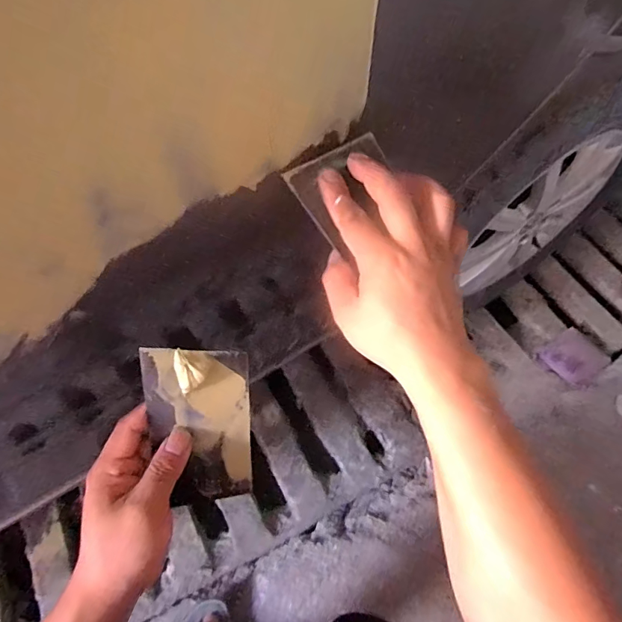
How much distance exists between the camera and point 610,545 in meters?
0.81

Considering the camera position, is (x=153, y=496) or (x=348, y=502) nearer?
(x=153, y=496)

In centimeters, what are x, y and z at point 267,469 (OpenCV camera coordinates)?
(-8.8, 31.8, 91.6)

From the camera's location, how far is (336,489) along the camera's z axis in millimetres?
885

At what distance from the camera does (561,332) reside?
3.482 feet

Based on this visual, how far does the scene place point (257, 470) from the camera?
0.91 meters

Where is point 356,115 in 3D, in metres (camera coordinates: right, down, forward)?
(0.031, -0.132, 0.307)

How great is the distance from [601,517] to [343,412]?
1.670ft

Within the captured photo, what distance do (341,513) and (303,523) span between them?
7.4cm

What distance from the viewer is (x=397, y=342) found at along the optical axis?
0.29m

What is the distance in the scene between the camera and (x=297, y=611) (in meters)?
0.74

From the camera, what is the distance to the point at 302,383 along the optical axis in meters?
1.00

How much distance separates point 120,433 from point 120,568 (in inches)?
3.32

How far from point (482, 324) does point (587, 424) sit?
0.31m

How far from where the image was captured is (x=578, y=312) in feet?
3.76

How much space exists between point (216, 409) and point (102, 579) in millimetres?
126

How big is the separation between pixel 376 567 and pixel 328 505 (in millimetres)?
140

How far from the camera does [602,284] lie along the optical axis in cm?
122.5

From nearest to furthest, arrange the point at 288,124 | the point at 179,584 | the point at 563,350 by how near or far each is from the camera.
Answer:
the point at 288,124
the point at 179,584
the point at 563,350

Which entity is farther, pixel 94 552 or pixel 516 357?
pixel 516 357

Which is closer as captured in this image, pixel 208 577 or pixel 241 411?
pixel 241 411

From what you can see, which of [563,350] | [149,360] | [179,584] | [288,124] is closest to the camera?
[288,124]

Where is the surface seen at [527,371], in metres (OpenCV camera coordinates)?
(0.481, 0.135, 1.011)
